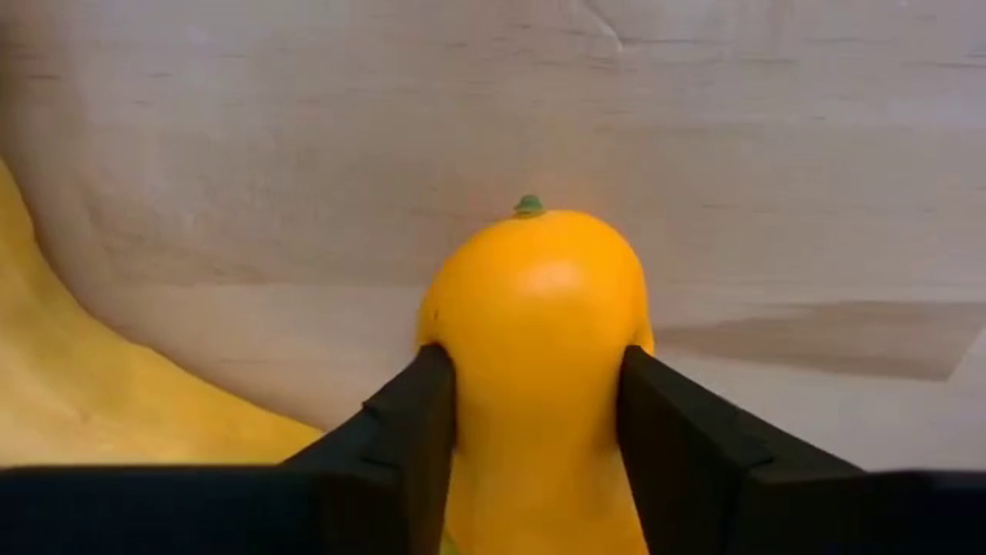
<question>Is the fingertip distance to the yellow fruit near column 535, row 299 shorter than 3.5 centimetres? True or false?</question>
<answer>True</answer>
